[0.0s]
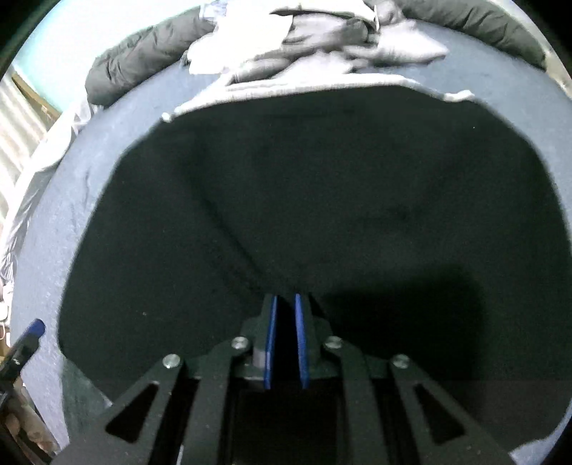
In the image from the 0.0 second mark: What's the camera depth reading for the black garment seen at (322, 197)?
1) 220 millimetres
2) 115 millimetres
2
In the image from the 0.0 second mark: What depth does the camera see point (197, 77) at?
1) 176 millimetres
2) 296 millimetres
2
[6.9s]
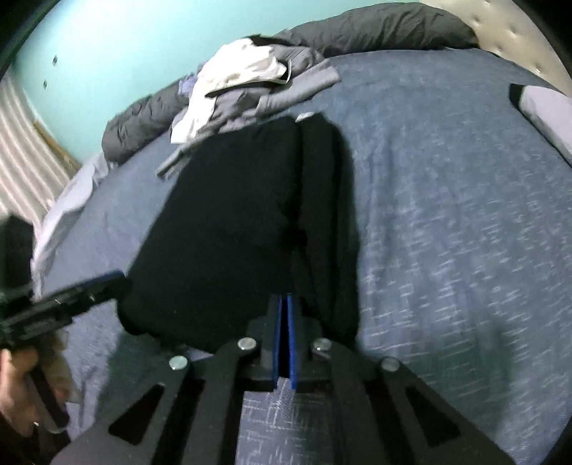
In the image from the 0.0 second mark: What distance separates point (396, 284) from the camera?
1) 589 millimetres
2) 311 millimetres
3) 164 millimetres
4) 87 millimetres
4
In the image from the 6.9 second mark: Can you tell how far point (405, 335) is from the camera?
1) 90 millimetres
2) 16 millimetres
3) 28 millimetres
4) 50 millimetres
1
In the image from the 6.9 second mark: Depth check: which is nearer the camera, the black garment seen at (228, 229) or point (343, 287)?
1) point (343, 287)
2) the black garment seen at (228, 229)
1
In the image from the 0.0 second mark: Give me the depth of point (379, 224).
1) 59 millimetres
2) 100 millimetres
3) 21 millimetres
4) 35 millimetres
2
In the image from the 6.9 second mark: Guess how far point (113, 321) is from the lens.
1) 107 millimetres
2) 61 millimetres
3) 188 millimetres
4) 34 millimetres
3
